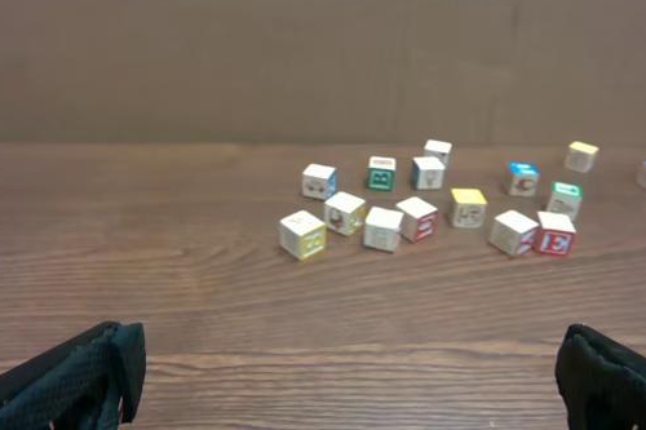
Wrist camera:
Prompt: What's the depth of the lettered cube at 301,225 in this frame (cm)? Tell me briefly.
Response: In camera coordinates, the lettered cube at 301,225 has a depth of 38.2cm.

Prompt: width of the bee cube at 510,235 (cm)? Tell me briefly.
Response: The breadth of the bee cube at 510,235 is about 4.2cm.

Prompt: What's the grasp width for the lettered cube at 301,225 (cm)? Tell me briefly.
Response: The breadth of the lettered cube at 301,225 is about 4.6cm.

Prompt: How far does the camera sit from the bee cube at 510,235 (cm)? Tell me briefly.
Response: Along the camera's viewing axis, the bee cube at 510,235 is 39.7cm out.

